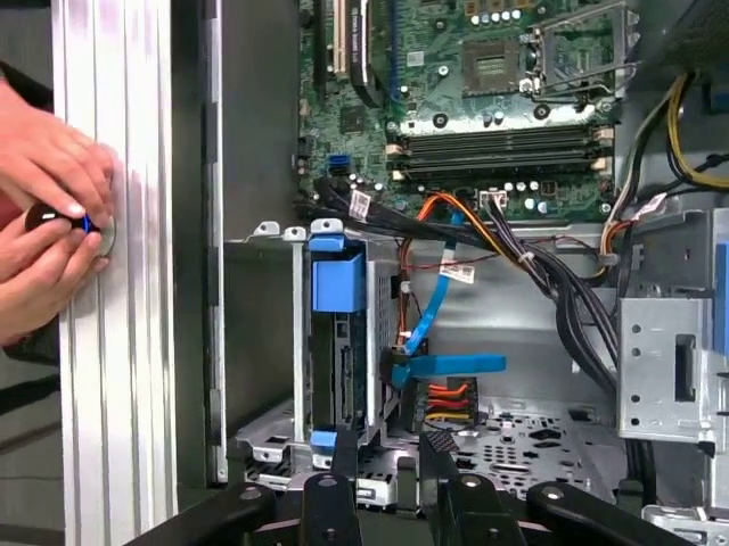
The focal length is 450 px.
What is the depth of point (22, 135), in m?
0.422
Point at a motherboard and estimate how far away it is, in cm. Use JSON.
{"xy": [480, 101], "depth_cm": 34.7}
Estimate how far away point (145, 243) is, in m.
0.458
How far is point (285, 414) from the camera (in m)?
0.293
